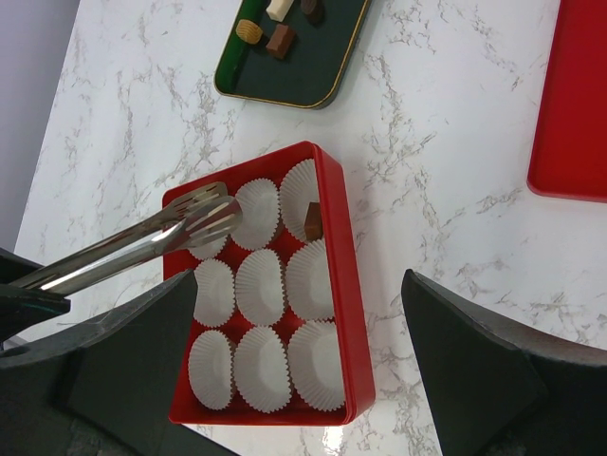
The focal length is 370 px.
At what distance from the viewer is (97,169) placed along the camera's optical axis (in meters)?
0.609

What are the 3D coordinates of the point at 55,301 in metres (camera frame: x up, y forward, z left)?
(-0.058, 0.294, 0.197)

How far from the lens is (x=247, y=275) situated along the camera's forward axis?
394 mm

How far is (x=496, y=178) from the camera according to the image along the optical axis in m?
0.322

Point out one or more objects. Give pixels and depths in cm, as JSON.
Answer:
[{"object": "dark chocolate", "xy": [313, 221], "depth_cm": 37.5}]

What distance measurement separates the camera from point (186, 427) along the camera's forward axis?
1.418ft

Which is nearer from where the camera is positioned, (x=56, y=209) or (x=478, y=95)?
(x=478, y=95)

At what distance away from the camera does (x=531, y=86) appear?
1.054 feet

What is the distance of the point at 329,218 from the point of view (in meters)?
0.329

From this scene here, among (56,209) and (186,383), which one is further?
(56,209)

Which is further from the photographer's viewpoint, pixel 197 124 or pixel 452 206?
pixel 197 124

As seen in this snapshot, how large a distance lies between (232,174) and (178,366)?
0.962 feet

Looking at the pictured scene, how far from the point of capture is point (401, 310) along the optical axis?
1.116 ft

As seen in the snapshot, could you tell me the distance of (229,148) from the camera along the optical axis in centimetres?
47.6

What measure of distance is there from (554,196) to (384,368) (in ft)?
0.668

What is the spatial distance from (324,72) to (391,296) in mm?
259

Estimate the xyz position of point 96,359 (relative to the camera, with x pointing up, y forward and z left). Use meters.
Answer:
(-0.028, 0.079, 0.044)

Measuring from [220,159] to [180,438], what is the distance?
0.341m
